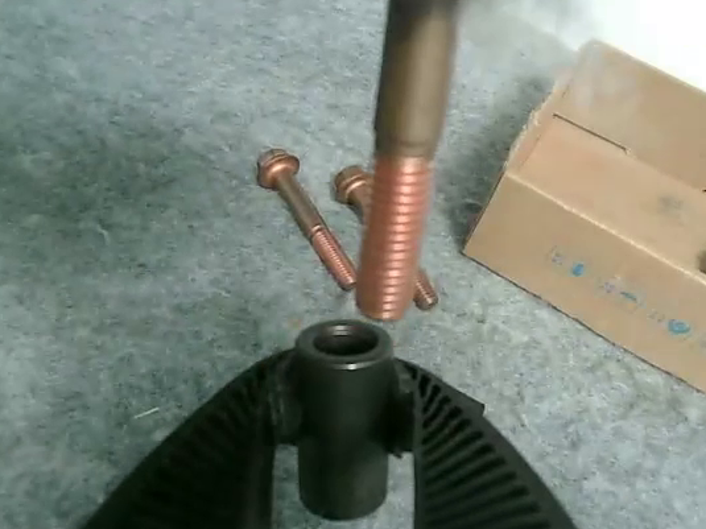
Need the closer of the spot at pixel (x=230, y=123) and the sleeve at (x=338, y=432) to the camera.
the sleeve at (x=338, y=432)
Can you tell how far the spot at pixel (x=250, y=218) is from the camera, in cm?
approx. 26.1 centimetres
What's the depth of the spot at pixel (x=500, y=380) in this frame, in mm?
approx. 233 millimetres
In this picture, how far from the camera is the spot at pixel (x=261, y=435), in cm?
approx. 10.0 centimetres
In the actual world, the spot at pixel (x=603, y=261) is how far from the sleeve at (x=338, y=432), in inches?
approx. 6.3 inches
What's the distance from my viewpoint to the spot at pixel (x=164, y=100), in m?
approx. 0.298 metres
